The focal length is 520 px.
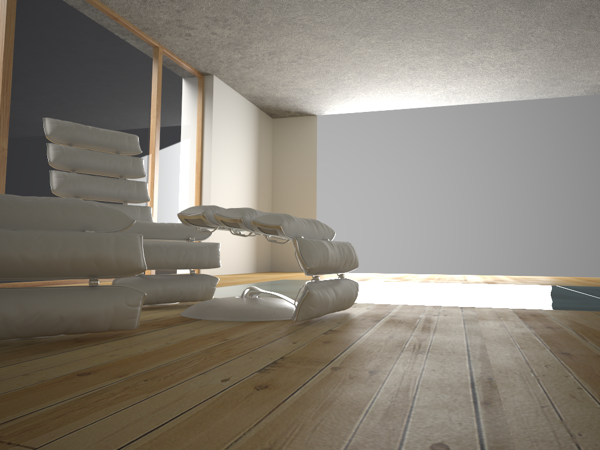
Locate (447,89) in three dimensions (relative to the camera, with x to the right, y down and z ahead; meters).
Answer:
(1.94, -1.58, 6.84)

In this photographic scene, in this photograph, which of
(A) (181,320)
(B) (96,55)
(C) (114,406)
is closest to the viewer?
(C) (114,406)

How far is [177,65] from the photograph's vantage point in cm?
584

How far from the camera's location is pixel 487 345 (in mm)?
1404

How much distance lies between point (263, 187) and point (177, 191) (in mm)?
2292

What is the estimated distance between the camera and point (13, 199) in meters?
1.47

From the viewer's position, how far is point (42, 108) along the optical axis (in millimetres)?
3931

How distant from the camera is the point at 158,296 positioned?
231 centimetres

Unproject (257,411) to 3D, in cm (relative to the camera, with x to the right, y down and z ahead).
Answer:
(-6, 31, 79)

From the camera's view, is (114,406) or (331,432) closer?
(331,432)

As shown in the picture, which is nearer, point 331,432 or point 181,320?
point 331,432

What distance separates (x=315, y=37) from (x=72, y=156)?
3210 mm

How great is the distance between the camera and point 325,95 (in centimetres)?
713

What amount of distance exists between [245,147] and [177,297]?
16.5 ft

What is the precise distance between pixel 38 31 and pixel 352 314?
10.9 feet

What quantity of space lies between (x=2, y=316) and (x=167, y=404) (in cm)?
71

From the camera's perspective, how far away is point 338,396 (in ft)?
2.88

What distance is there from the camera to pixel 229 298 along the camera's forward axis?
211 centimetres

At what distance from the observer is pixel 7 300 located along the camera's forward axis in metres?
1.31

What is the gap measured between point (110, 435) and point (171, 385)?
0.26 metres

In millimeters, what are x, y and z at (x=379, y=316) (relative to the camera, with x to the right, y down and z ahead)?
(318, 426, 2064)

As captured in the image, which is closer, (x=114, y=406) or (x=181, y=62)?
(x=114, y=406)

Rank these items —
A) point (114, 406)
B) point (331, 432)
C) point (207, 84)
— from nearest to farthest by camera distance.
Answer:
point (331, 432), point (114, 406), point (207, 84)
